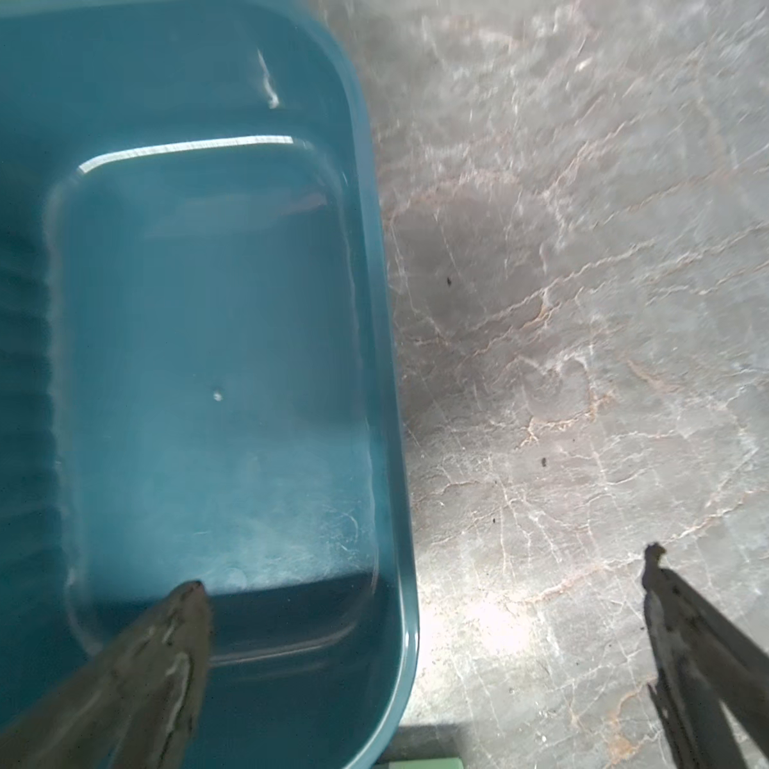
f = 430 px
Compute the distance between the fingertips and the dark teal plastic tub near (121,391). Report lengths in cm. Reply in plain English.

The gap between the jaw tips and the dark teal plastic tub is about 17.6 cm.

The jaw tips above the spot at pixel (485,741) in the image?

Yes.

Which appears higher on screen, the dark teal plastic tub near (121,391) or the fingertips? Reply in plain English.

The dark teal plastic tub near (121,391) is higher in the picture.

